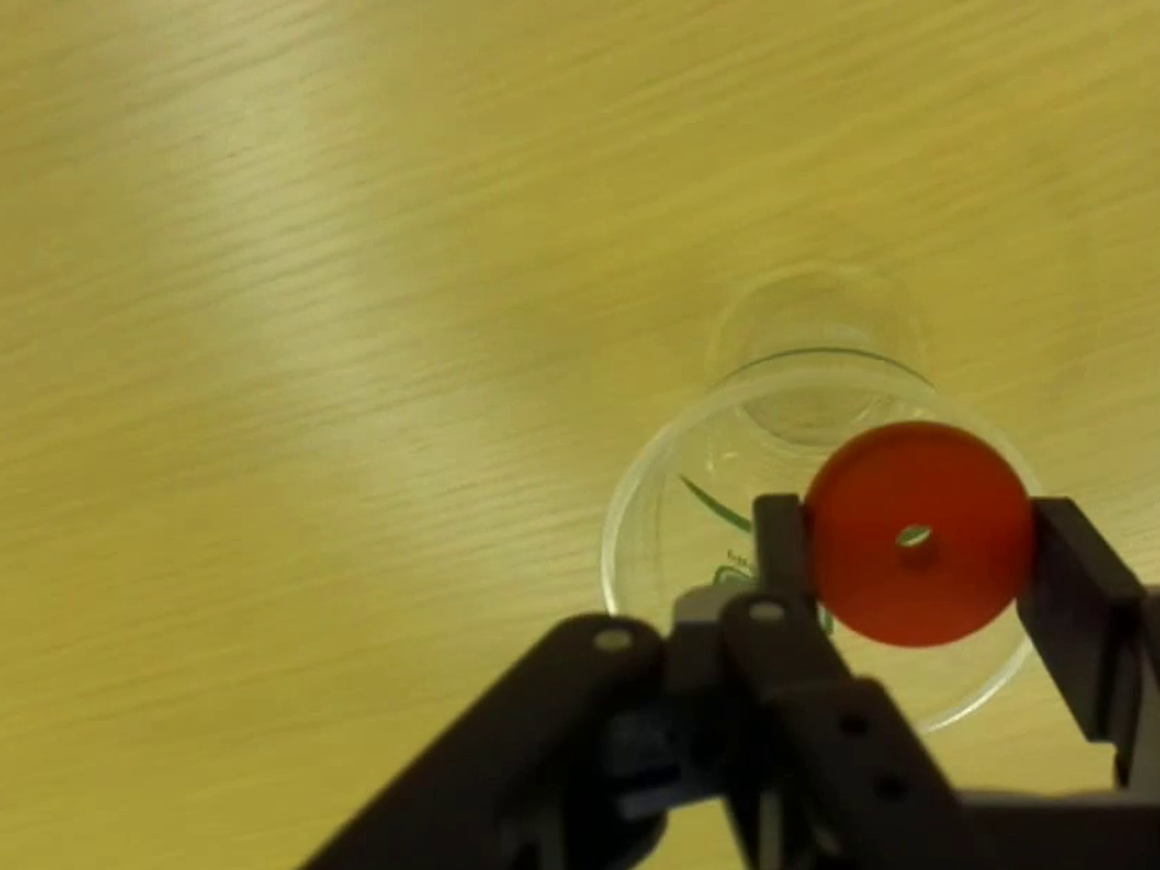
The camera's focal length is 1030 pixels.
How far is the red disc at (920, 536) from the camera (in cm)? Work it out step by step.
True size: about 3.6 cm
Edges: (909, 423), (932, 647)
Size in pixels = sqrt((932 - 909)^2 + (647 - 423)^2) = 225 px
Depth = focal length * true size / size in pixels = 1030 * 3.6 / 225 = 16.5 cm
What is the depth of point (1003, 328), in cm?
30.3
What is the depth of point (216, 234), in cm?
30.3
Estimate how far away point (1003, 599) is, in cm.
16.4
